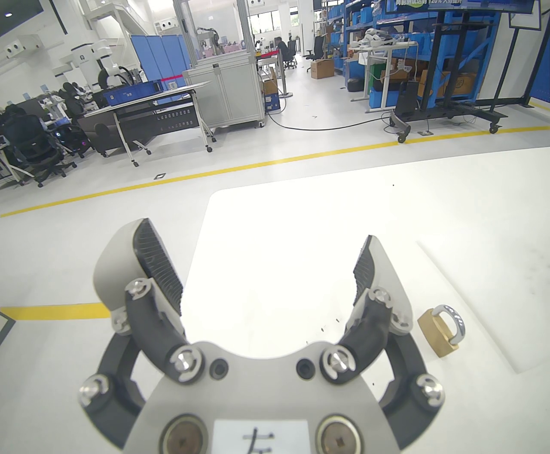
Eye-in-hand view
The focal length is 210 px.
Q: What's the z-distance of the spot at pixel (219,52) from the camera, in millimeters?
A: 2484 mm
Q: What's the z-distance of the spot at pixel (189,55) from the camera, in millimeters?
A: 2443 mm
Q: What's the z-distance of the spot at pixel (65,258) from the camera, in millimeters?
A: 1587 mm
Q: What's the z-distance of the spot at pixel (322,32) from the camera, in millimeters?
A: 5453 mm
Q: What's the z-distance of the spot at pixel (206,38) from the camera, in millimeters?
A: 2425 mm
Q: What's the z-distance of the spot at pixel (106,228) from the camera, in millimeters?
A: 1777 mm
